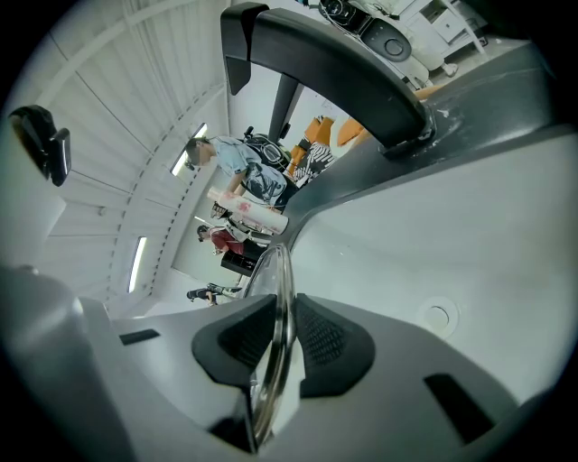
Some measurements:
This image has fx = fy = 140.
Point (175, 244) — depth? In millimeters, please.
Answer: Looks like 3196 millimeters.
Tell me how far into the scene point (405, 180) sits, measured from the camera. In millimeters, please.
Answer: 93 millimeters or so.
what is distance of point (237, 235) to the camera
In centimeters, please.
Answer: It's about 203.9 centimeters away.
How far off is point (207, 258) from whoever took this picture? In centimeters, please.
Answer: Looks like 355.9 centimeters.
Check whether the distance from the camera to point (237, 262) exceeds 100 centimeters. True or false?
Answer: True
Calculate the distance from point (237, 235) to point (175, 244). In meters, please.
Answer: They're about 2.711 meters apart.
